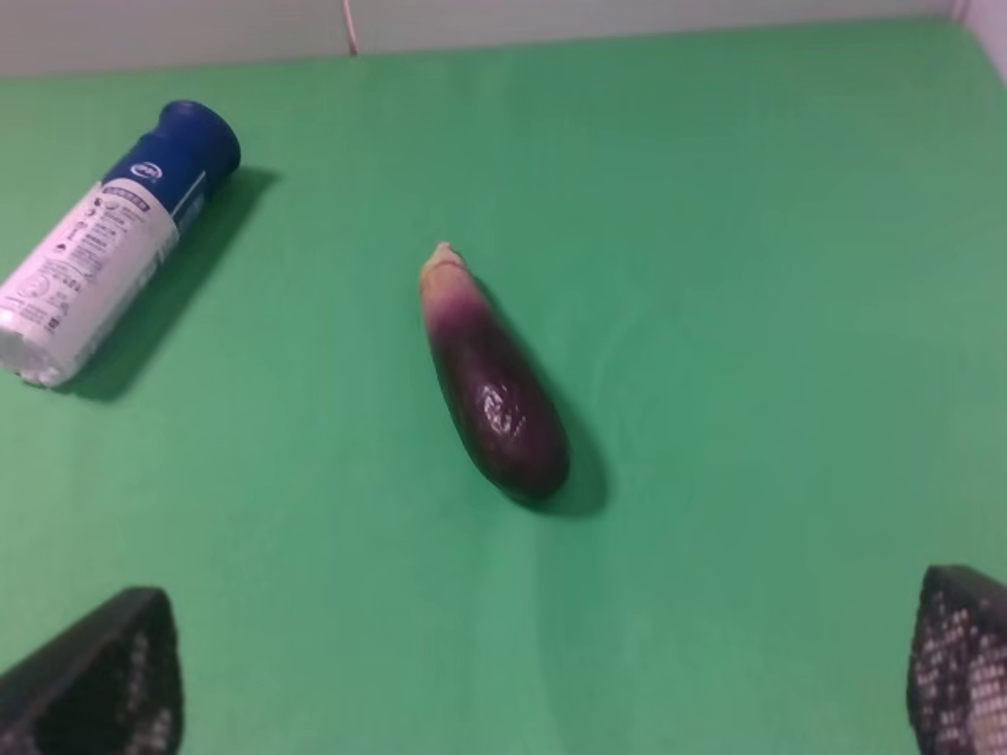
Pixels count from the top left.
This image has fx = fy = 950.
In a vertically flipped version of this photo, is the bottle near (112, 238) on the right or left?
left
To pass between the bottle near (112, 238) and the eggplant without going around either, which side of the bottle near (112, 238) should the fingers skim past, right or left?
right
